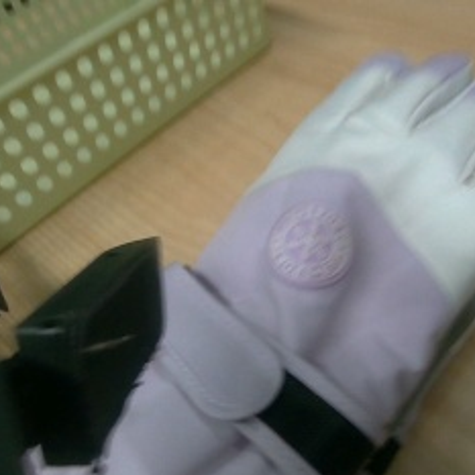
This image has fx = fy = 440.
1. Planning a pinch grasp on the round embossed badge: how wide is it?
1.1 inches.
